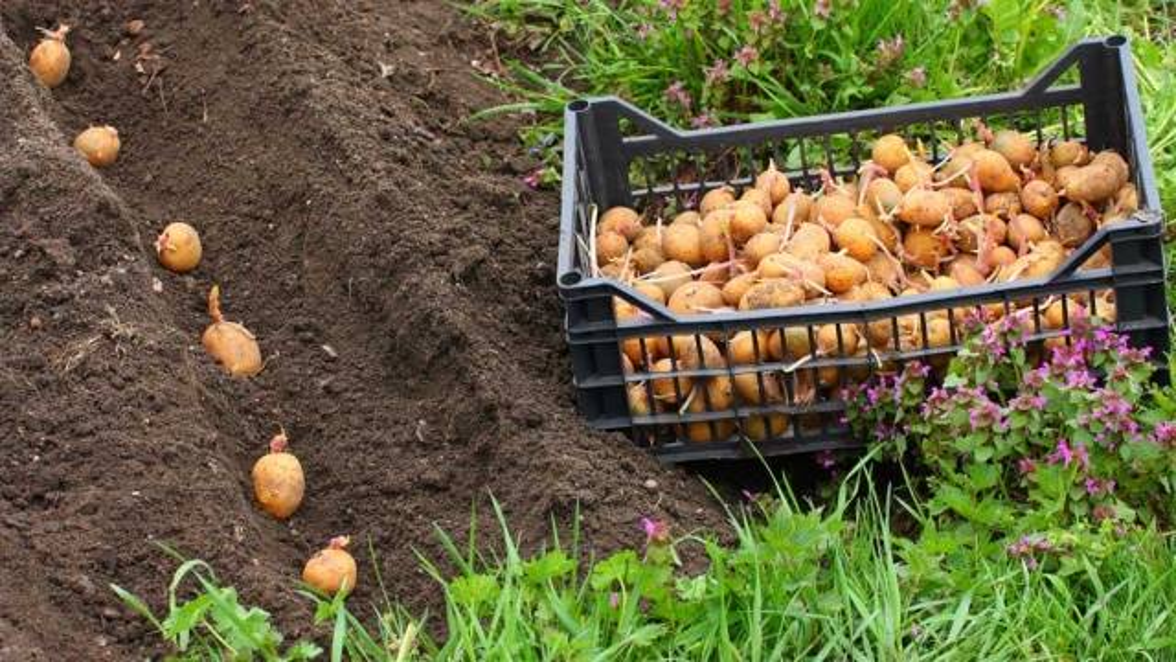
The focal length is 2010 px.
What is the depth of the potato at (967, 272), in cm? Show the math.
Endpoints: (948, 273), (983, 273)
Real size: about 7.5 cm
Size in pixels = 983 - 948 = 35 px
Depth = focal length * real size / size in pixels = 2010 * 7.5 / 35 = 430.7 cm
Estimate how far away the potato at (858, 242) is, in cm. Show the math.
Endpoints: (833, 239), (878, 239)
Real size: about 9.6 cm
Size in pixels = 878 - 833 = 45 px
Depth = focal length * real size / size in pixels = 2010 * 9.6 / 45 = 428.8 cm
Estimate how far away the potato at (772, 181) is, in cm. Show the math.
Endpoints: (761, 171), (785, 197)
Real size: about 7.9 cm
Size in pixels = sqrt((785 - 761)^2 + (197 - 171)^2) = 35 px
Depth = focal length * real size / size in pixels = 2010 * 7.9 / 35 = 453.7 cm
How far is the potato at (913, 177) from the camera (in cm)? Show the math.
Endpoints: (893, 180), (933, 168)
Real size: about 9.0 cm
Size in pixels = sqrt((933 - 893)^2 + (180 - 168)^2) = 42 px
Depth = focal length * real size / size in pixels = 2010 * 9.0 / 42 = 430.7 cm
